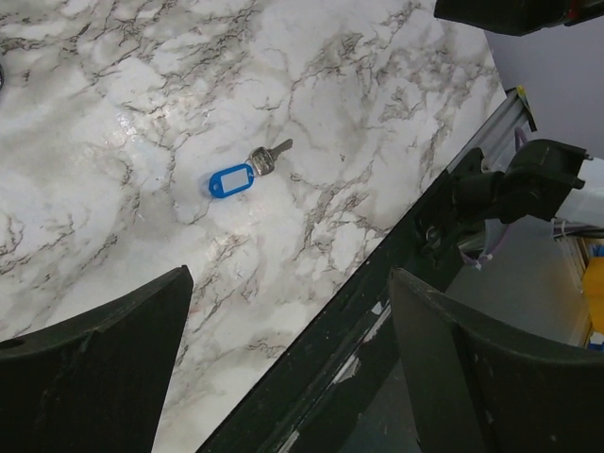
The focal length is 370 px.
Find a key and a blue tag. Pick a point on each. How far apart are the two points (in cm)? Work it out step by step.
Key: pixel (262, 158), depth ≈ 33.9 cm
Blue tag: pixel (229, 181), depth ≈ 31.8 cm
Offset across the image ≈ 3.6 cm
Depth offset = 33.9 - 31.8 = 2.1 cm
Straight-line distance = √(offset across the image² + depth offset²) = √(3.6² + 2.1²) = 4.2 cm
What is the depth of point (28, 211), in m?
0.234
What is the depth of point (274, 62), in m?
0.353
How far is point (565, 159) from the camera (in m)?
0.407
